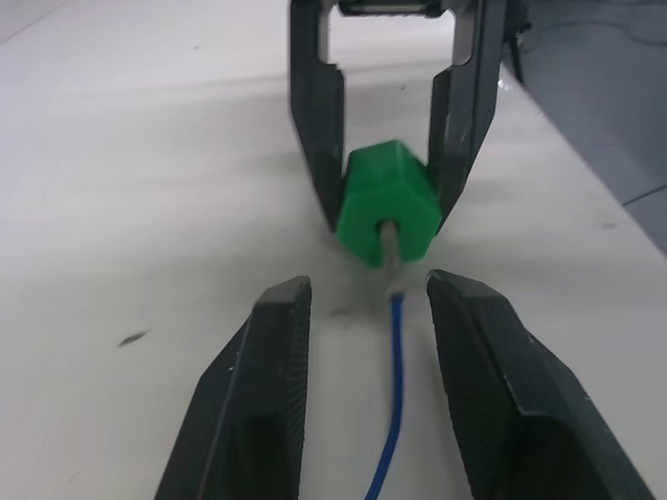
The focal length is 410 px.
(1) Could you check which is nearer to the camera, the point at (x=500, y=378) or the point at (x=331, y=423)?
Options: the point at (x=331, y=423) | the point at (x=500, y=378)
Solution: the point at (x=500, y=378)
(2) Please compare the point at (x=453, y=119) and the point at (x=273, y=317) and say which is nearer to the camera.
Options: the point at (x=453, y=119) | the point at (x=273, y=317)
Solution: the point at (x=273, y=317)
(3) Which one is more in the foreground, the point at (x=467, y=457) or the point at (x=442, y=78)?
Options: the point at (x=467, y=457) | the point at (x=442, y=78)
Solution: the point at (x=467, y=457)
(4) how far away is the point at (x=453, y=67) from the camera in this shot
Options: 185mm | 109mm
Solution: 109mm
